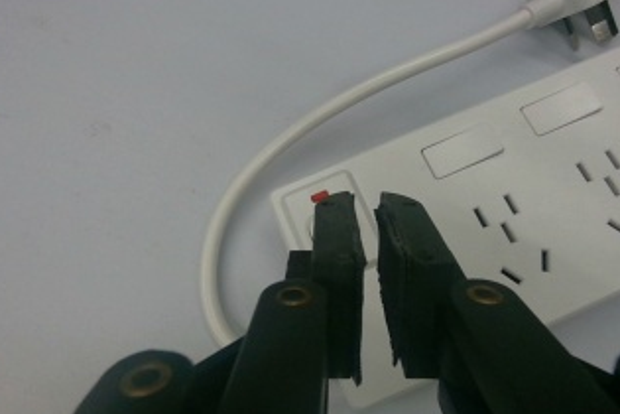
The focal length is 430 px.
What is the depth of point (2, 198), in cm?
20.0
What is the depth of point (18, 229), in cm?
19.4
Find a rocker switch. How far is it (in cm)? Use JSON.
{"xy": [461, 152], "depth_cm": 16.5}
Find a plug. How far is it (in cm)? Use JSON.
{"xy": [577, 6], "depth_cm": 18.0}
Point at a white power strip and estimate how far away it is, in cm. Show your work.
Position in the image: (591, 194)
Edge pixels: (502, 98), (587, 303)
Size in pixels = √((587 − 502)² + (303 − 98)²) = 222 px
Real size ≈ 8.3 cm
Distance from the camera = focal length × real size / size in pixels = 430 × 8.3 / 222 = 16.1 cm
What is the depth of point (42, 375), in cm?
17.4
